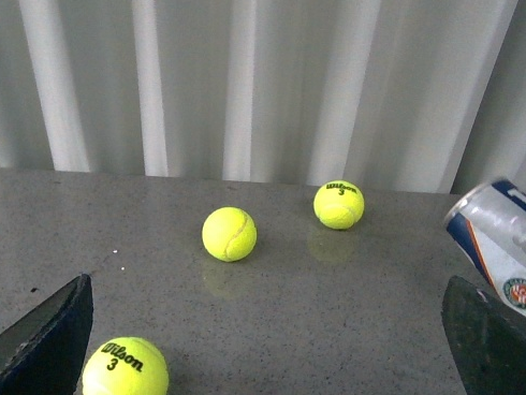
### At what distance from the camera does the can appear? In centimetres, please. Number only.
34.4

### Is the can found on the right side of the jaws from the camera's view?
Yep.

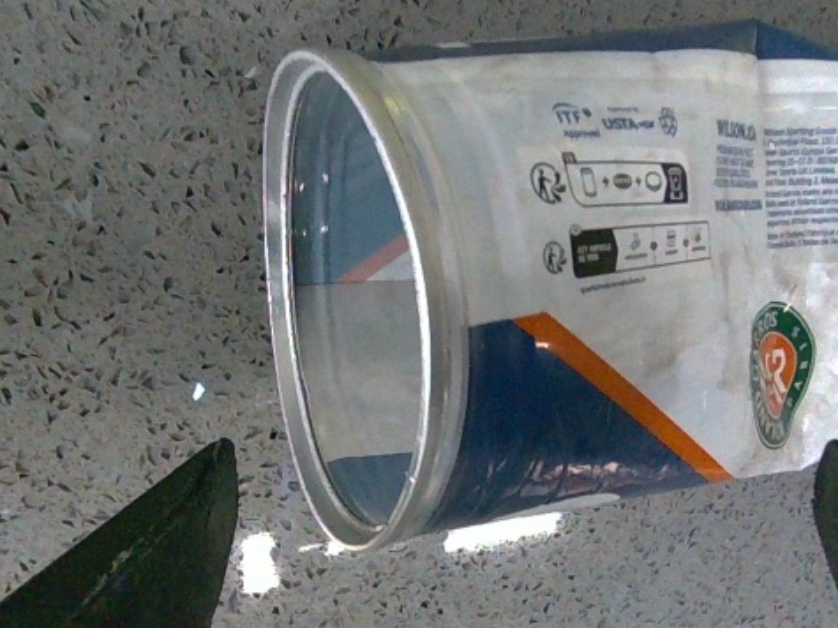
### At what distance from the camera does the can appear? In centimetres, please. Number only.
10.0

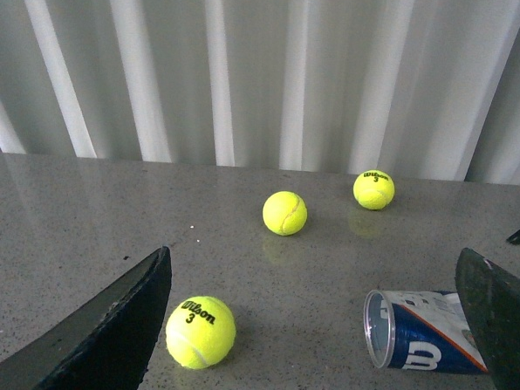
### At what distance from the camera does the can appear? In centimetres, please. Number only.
30.6

